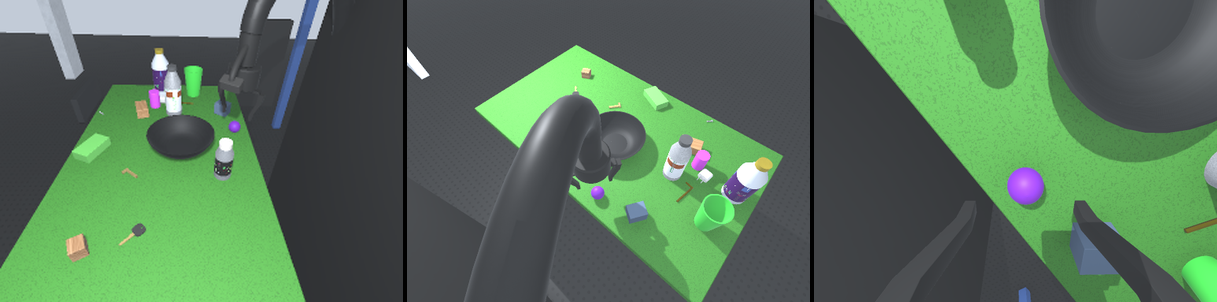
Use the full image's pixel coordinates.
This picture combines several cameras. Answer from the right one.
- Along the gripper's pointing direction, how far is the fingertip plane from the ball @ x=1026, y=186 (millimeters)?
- 28 mm
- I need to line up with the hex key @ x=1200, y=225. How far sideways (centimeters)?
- right: 21.7 cm
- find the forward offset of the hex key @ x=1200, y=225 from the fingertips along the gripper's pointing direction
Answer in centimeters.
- 5.8 cm
